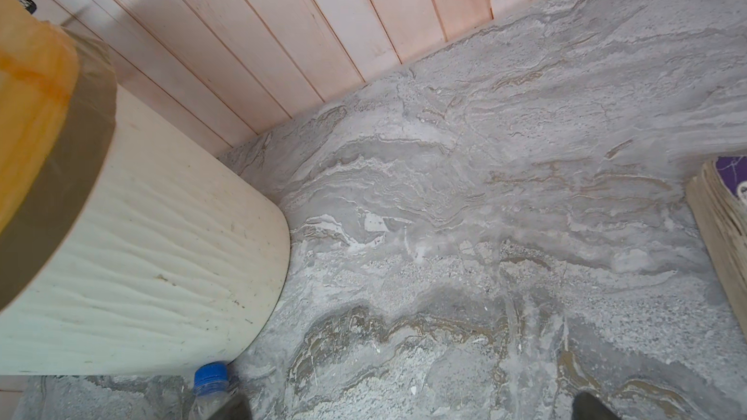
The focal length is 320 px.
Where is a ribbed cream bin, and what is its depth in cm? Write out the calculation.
Location: (155, 291)
Edges: (64, 241), (243, 349)
Size in the image = sqrt((243 - 64)^2 + (349 - 241)^2) = 209 px
True size: about 18.6 cm
Distance = focal length * true size / size in the image = 320 * 18.6 / 209 = 28.5 cm
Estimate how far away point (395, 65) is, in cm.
48.2
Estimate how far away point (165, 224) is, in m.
0.258
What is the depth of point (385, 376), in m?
0.280
